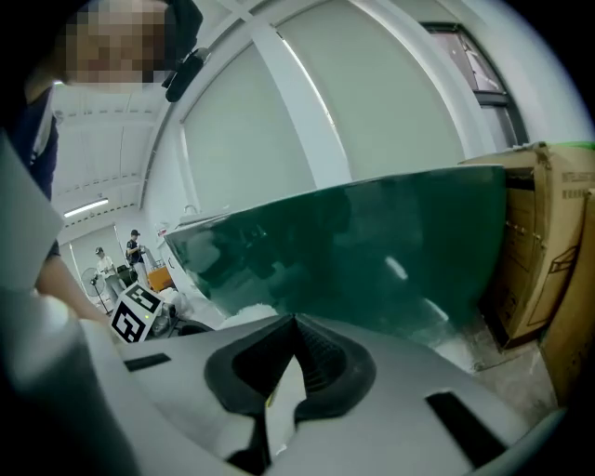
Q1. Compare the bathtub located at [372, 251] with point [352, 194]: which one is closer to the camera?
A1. Point [352, 194].

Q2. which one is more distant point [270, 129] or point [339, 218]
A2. Point [270, 129].

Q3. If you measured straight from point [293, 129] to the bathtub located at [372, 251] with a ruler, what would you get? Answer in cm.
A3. 106.8 cm.

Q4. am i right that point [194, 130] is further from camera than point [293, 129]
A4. Yes.

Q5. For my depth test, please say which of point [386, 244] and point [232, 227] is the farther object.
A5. Point [232, 227].

